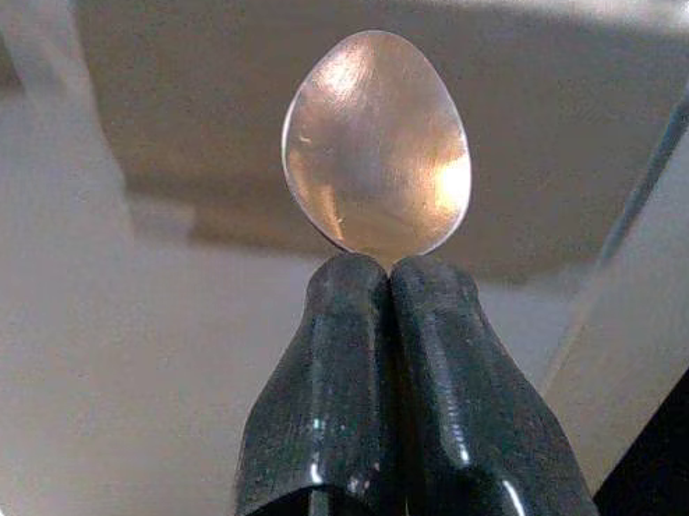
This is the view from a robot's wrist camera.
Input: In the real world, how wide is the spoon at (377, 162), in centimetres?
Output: 4.5
